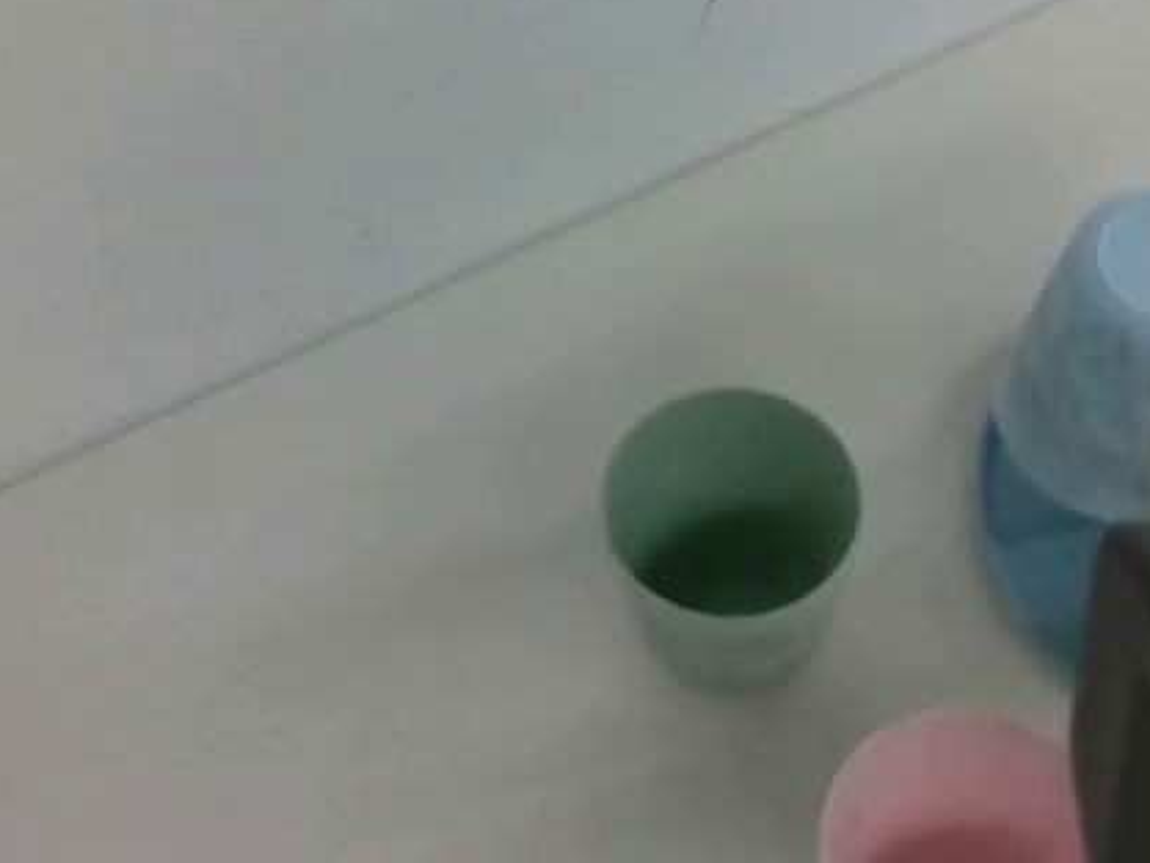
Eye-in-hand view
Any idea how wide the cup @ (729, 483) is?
About 7.6 centimeters
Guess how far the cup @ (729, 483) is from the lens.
About 55.9 centimeters
